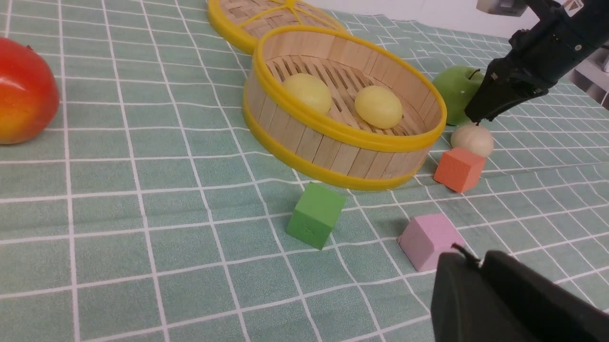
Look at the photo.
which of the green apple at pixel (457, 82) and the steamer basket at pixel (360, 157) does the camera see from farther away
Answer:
the green apple
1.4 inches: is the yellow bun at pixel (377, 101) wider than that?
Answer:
yes
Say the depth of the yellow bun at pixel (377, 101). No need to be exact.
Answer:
46 centimetres
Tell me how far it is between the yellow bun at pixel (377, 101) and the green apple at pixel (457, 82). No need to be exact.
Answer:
14 centimetres
